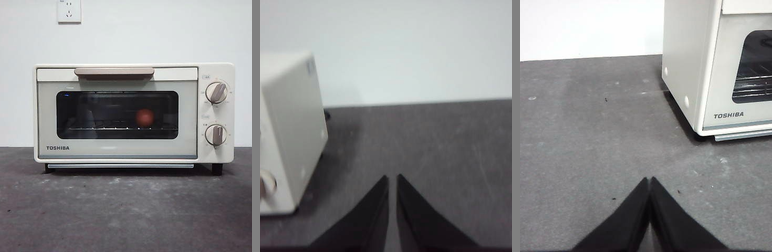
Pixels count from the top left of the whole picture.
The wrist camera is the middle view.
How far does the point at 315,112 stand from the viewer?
0.382m

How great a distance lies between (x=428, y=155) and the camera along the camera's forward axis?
0.473 meters

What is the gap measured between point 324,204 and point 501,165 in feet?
1.037

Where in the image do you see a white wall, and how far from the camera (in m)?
(429, 47), 0.663 m

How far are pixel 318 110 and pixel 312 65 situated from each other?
0.239 feet

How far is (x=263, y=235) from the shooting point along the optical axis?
1.017 feet

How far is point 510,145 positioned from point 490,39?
0.332 metres

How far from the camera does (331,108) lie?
720 mm

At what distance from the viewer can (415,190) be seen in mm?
102

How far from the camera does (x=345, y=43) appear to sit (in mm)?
647

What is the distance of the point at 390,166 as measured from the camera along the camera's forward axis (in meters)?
0.441

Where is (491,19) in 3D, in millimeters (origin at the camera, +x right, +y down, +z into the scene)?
(285, -290, 638)

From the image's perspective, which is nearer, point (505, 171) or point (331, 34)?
point (505, 171)

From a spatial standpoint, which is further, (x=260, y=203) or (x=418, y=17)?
(x=418, y=17)

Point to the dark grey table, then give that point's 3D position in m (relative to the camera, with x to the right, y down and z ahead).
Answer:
[454, 152], at (0.141, 0.053, 0.479)

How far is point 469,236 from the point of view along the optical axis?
0.984 feet

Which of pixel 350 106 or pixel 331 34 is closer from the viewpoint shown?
pixel 331 34

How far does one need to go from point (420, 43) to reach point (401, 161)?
1.195 feet

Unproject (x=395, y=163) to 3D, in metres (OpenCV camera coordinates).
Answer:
(0.017, 0.072, 0.448)
